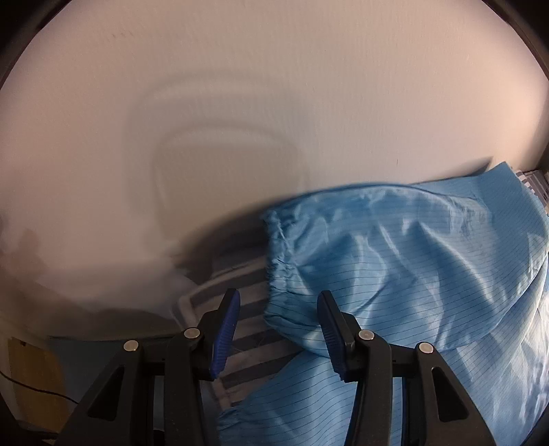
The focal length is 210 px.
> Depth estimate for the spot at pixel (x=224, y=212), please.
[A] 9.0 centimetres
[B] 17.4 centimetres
B
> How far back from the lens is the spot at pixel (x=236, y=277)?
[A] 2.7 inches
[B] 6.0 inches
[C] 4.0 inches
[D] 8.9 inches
B
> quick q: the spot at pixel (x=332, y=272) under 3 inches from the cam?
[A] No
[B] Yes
A
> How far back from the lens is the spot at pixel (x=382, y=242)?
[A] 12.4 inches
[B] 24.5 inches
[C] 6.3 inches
C
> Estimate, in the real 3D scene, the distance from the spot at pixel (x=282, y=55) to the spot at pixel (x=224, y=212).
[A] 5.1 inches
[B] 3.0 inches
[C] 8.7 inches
A
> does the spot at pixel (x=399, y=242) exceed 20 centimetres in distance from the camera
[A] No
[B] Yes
A
